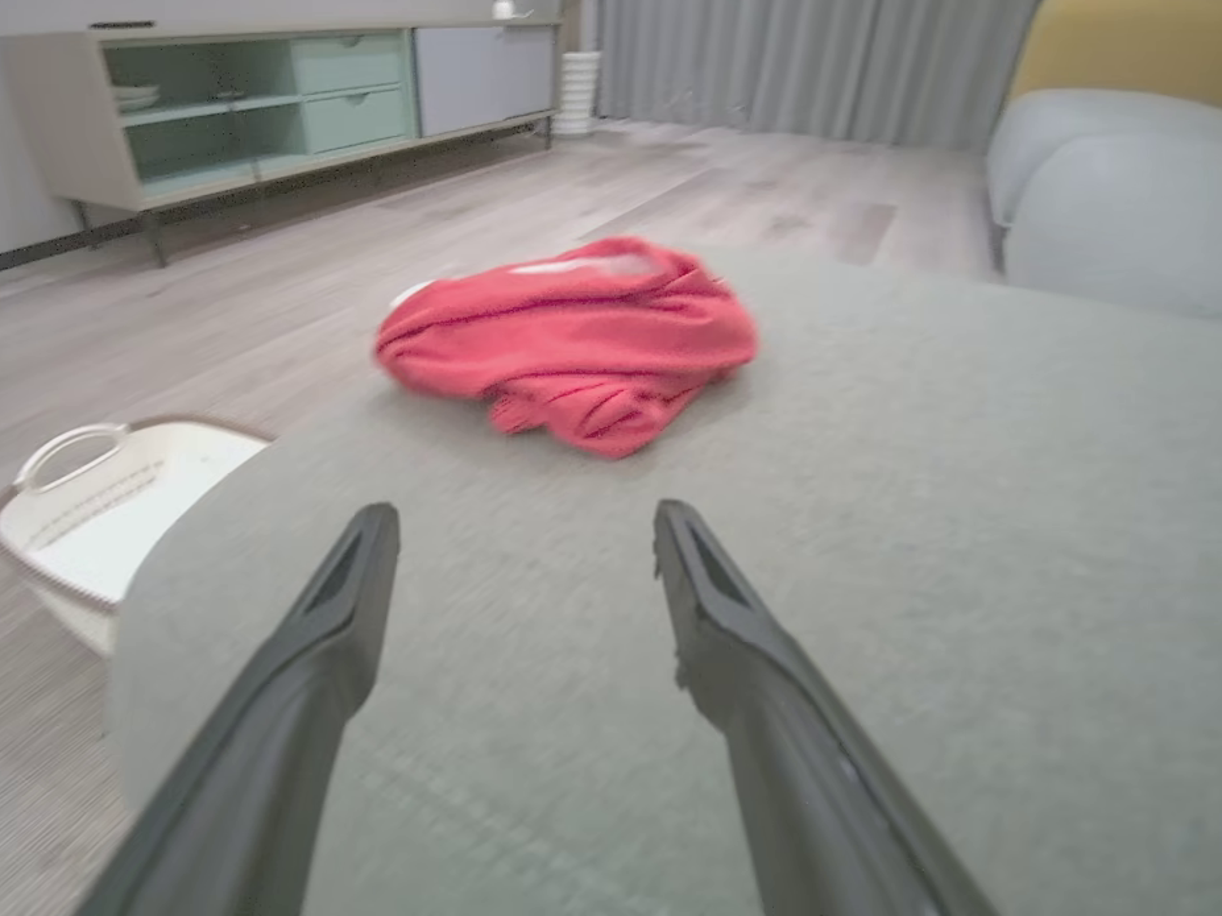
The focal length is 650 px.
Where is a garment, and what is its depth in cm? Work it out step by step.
Location: (578, 336)
Opposite edges: (427, 393), (749, 314)
Apparent span = √((749 − 427)² + (393 − 314)²) = 332 px
Real span ≈ 14.3 cm
Distance from the camera = focal length × real span ÷ apparent span = 650 × 14.3 ÷ 332 = 28.0 cm
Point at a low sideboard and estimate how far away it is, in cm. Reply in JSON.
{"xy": [274, 106], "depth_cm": 166.8}
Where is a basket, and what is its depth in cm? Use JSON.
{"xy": [102, 514], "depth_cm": 67.9}
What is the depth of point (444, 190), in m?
2.20
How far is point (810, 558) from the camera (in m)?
0.21
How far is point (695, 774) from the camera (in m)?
0.16
